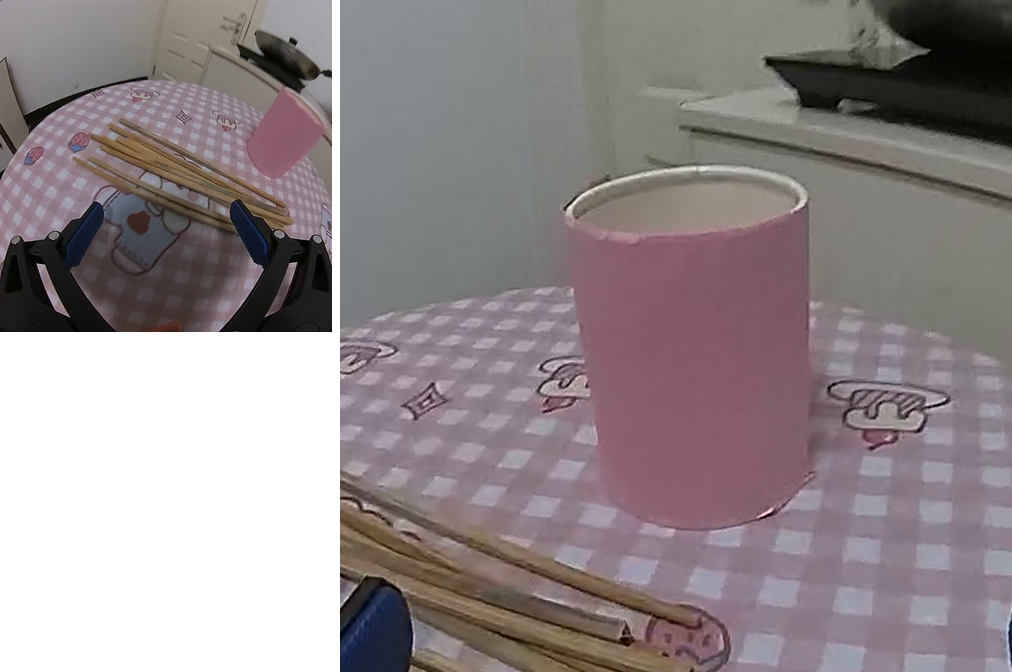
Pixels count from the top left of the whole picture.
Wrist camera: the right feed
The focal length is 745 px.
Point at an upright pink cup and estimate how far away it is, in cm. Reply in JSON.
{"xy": [696, 344], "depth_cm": 22.0}
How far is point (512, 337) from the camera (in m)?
0.399
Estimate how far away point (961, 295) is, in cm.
48.0
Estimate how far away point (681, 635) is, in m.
0.215
